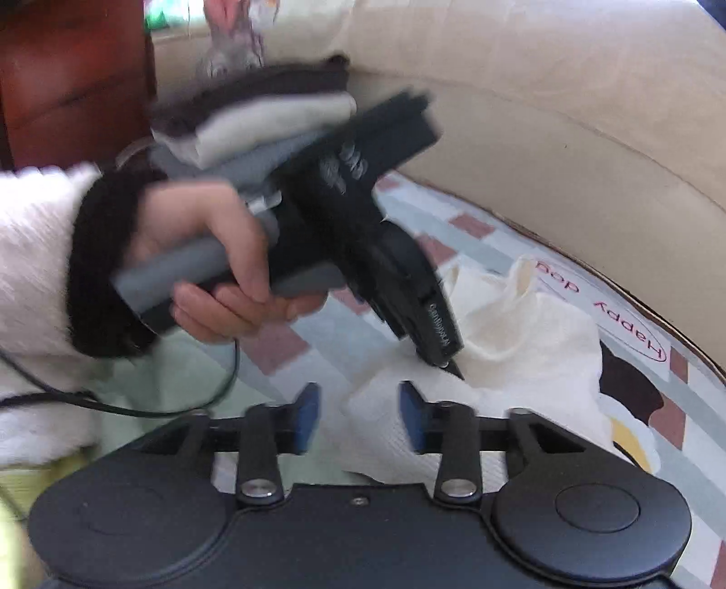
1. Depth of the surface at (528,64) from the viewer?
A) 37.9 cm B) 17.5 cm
A) 37.9 cm
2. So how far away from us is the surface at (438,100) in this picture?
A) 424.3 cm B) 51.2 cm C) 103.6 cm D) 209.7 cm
B) 51.2 cm
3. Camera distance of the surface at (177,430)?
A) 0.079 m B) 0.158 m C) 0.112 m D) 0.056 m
A) 0.079 m
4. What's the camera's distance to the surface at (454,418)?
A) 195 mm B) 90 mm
B) 90 mm
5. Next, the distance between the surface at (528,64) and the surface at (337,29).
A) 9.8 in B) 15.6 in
B) 15.6 in
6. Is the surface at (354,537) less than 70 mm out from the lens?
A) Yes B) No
A) Yes
